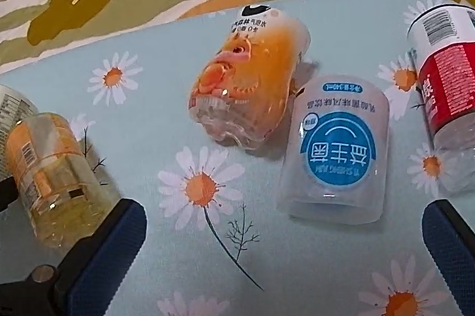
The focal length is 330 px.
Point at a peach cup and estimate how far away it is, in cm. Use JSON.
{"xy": [244, 88], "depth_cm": 18.6}
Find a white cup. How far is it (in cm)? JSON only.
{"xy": [335, 157], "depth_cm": 16.0}
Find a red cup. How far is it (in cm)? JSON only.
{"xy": [467, 104], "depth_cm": 17.8}
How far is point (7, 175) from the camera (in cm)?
17.5
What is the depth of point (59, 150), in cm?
18.4
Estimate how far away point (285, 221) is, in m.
0.203
